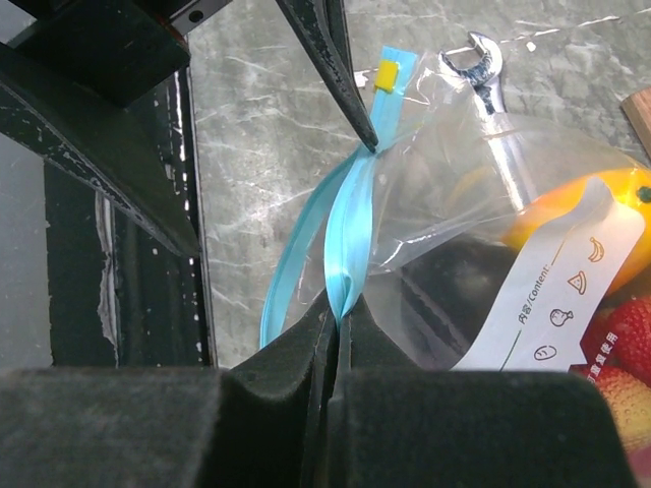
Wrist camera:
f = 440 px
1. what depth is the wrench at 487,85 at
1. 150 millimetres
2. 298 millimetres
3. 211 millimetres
2. 298 millimetres
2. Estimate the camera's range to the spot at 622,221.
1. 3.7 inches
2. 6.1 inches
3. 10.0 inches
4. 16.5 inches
2. 6.1 inches
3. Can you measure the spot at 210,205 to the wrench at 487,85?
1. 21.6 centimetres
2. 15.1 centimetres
1. 21.6 centimetres
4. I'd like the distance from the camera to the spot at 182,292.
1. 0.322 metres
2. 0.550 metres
1. 0.322 metres
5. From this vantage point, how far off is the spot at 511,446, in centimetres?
2.9 centimetres
